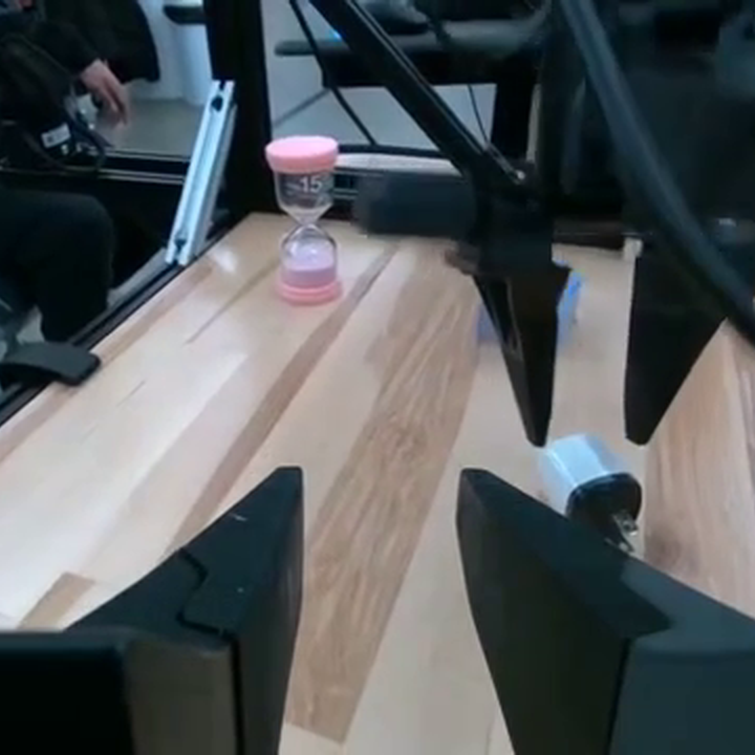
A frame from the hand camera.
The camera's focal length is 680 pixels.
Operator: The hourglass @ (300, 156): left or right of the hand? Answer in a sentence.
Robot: The answer is left.
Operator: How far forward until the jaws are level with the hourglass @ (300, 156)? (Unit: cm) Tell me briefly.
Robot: Approx. 33.2 centimetres.
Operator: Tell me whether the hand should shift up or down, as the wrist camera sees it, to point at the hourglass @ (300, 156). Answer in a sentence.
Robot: Nudge it up.
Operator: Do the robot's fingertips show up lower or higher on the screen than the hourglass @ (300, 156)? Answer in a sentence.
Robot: The robot's fingertips are lower in the picture.
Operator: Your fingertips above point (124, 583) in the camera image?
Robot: Yes.
